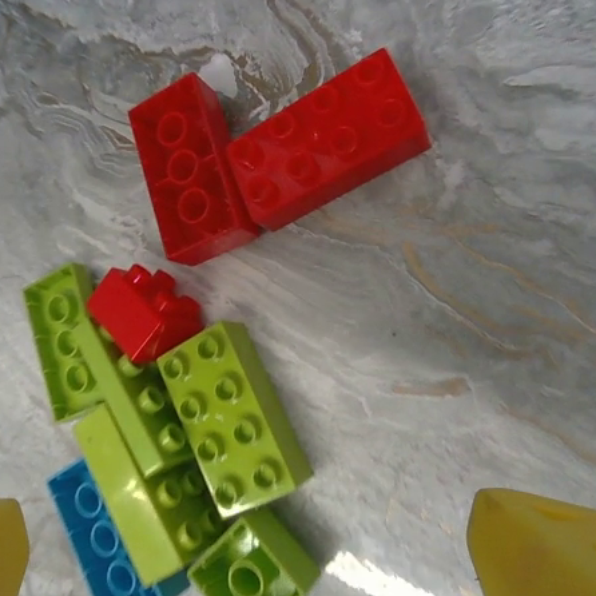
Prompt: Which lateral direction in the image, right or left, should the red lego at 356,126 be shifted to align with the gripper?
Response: left

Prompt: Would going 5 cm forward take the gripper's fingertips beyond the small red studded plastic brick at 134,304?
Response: No

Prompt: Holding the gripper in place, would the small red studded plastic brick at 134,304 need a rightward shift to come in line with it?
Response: Yes

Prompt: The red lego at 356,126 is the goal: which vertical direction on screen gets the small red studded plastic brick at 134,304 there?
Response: up

